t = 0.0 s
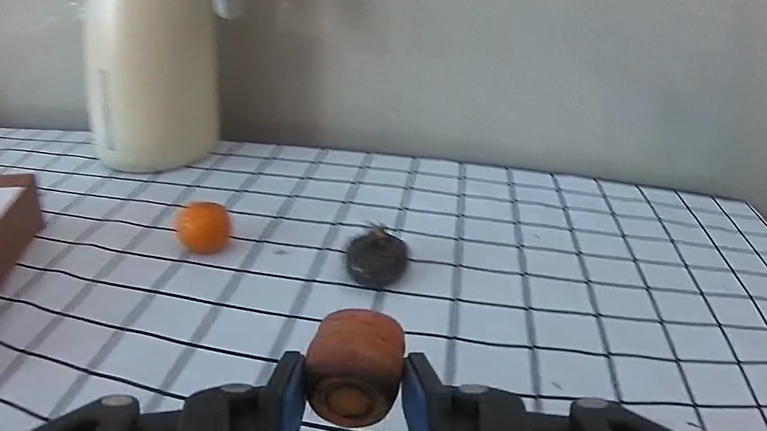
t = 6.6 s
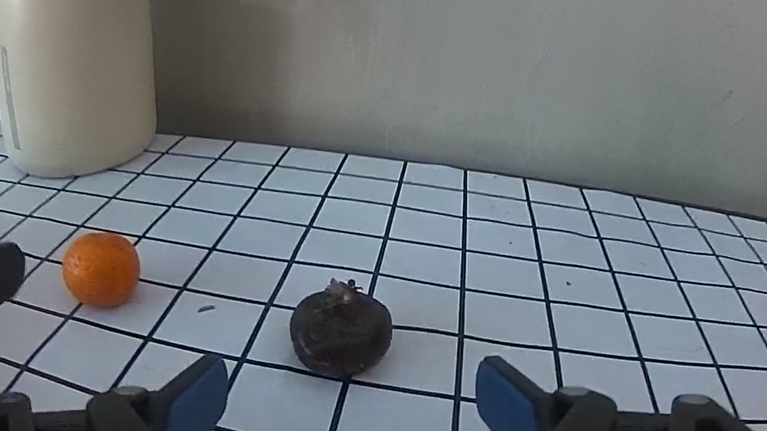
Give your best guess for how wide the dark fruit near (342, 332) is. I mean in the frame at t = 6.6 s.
4.2 centimetres
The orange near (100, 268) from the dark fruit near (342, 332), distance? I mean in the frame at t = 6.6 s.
12.1 centimetres
